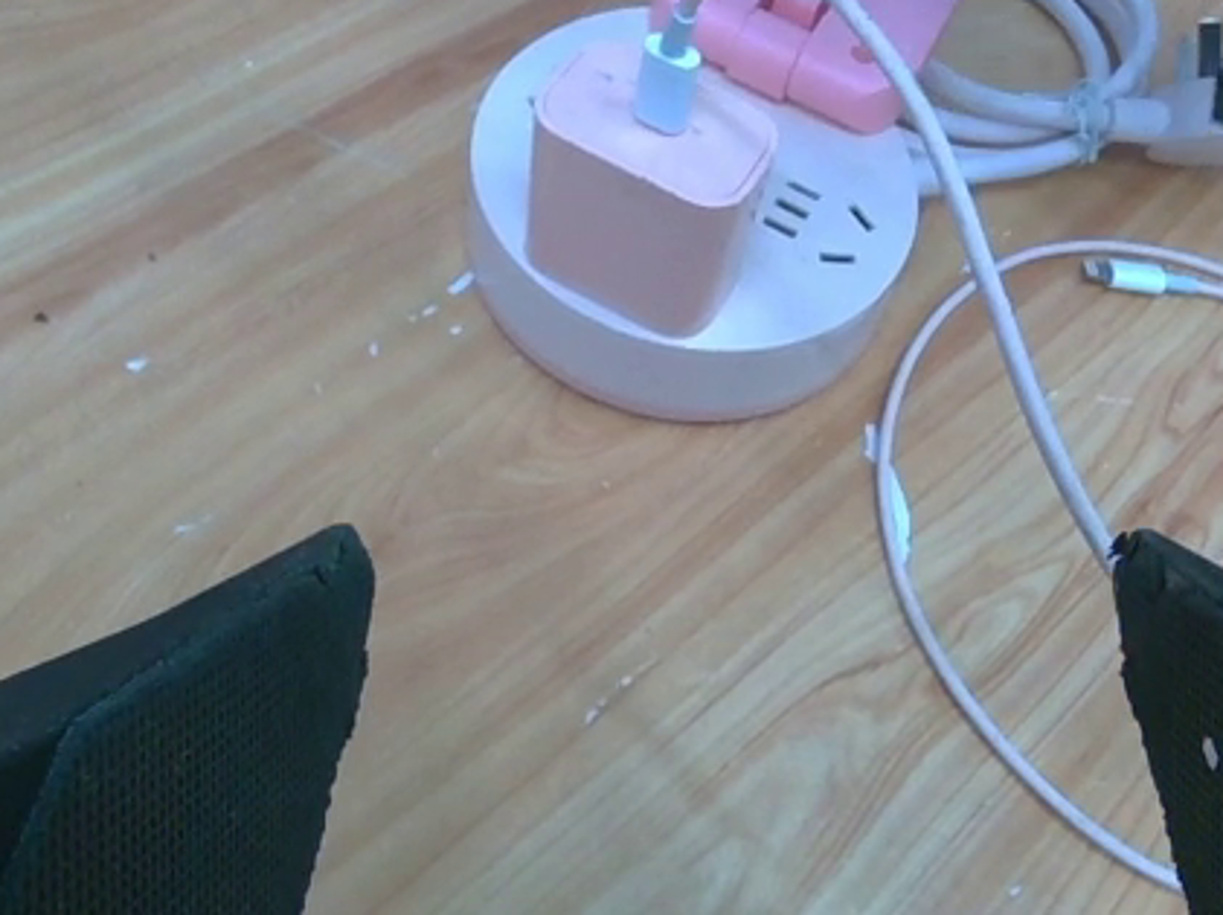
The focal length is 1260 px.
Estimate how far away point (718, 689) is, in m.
0.25
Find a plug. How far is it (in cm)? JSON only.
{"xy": [640, 219], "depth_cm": 22.7}
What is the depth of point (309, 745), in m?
0.13
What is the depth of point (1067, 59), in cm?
36.6
